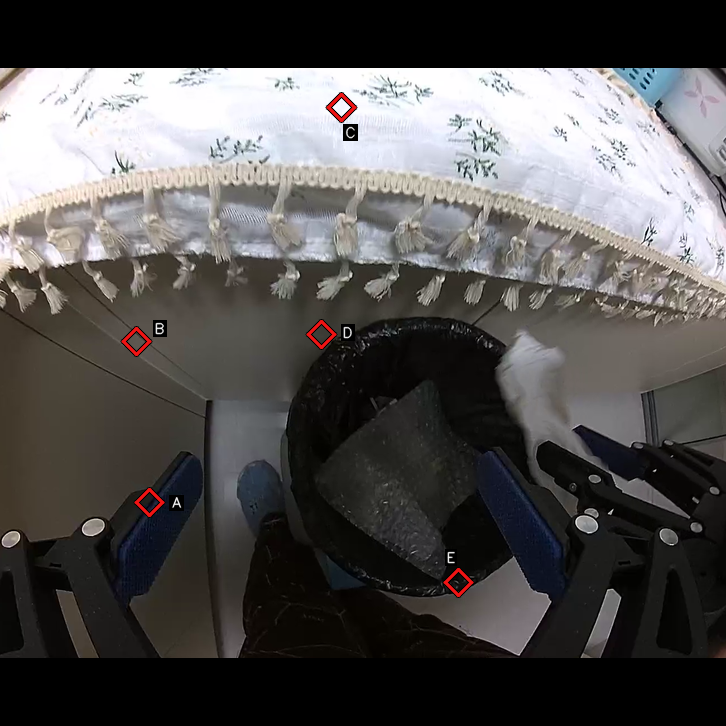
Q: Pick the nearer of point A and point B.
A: Point A.
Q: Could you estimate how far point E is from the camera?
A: About 283mm.
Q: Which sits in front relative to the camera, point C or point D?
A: Point C.
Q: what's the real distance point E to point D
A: About 303mm.
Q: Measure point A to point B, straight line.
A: About 384mm.
